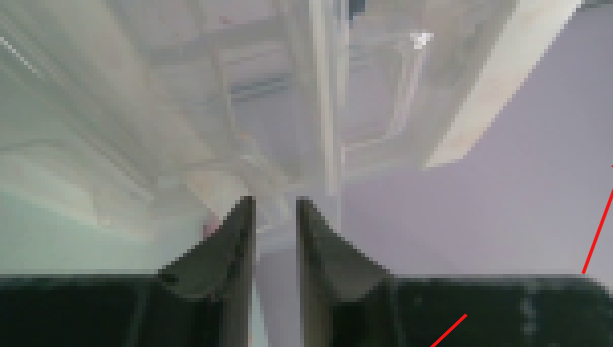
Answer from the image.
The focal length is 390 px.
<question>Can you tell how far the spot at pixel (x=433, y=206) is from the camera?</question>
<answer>70.7 cm</answer>
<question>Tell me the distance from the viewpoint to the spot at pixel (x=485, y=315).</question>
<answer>3.3 cm</answer>
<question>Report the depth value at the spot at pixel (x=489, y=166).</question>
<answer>71.7 cm</answer>
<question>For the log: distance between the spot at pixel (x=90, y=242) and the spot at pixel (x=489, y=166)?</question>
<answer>68.5 cm</answer>
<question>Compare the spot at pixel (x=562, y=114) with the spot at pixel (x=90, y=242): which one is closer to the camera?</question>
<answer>the spot at pixel (x=90, y=242)</answer>
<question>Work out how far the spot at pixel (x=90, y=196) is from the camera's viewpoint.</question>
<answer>19.9 cm</answer>
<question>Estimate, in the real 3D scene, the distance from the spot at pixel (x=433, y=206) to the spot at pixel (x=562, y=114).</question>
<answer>29.8 cm</answer>
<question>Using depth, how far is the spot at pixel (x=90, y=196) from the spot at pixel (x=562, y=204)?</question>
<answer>75.3 cm</answer>
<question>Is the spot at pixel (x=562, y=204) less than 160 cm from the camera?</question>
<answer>yep</answer>
